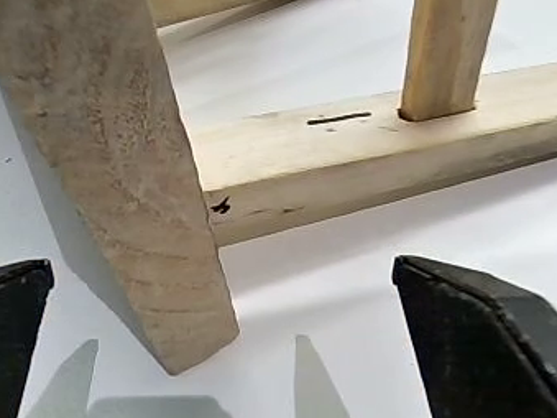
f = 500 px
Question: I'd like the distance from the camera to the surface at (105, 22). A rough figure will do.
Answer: 0.07 metres

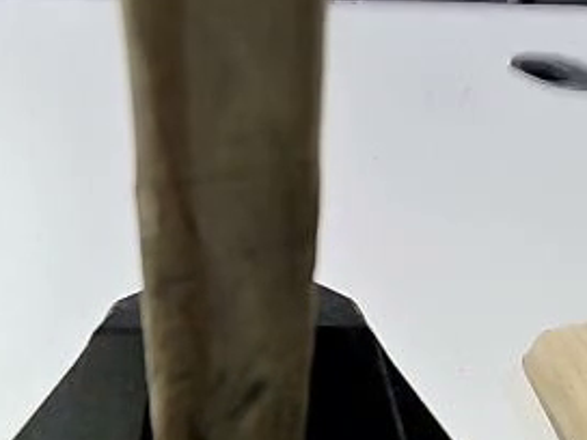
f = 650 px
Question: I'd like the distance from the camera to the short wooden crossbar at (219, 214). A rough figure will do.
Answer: 0.05 metres

